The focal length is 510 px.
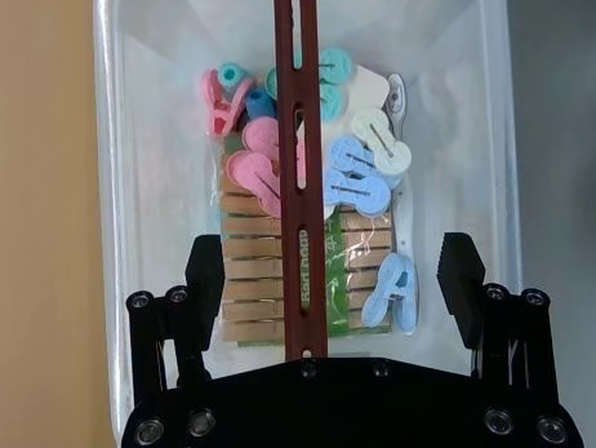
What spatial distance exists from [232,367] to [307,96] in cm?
23.0

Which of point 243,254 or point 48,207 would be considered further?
point 48,207

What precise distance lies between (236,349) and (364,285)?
4.02 inches

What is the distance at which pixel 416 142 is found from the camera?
36.6 centimetres

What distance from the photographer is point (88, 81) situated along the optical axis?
43.3 centimetres

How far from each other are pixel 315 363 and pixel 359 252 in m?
0.245

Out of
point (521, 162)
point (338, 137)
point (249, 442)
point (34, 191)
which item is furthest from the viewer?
point (521, 162)

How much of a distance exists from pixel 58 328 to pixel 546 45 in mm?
872

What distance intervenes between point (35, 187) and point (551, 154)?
0.823m

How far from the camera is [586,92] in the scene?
87.7 cm

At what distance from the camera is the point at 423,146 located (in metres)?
0.365

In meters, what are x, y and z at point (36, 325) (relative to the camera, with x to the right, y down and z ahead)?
(-0.230, 0.090, 0.447)

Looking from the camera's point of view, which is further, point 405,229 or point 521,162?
point 521,162

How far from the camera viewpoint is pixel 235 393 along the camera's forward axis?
4.66 inches

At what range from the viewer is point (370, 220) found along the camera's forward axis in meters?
0.364

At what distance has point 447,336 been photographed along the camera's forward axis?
362mm

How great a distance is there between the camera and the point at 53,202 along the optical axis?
0.441m

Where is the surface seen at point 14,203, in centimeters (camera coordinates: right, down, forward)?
(-24.9, -1.8, 44.2)

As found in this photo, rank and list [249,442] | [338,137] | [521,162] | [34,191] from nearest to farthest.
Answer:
[249,442] < [338,137] < [34,191] < [521,162]

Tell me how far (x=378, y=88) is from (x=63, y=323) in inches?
13.11

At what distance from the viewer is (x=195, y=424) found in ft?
0.368

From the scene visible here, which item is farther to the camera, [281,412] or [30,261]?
[30,261]

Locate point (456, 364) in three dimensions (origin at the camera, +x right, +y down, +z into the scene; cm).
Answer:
(11.0, 9.8, 35.7)
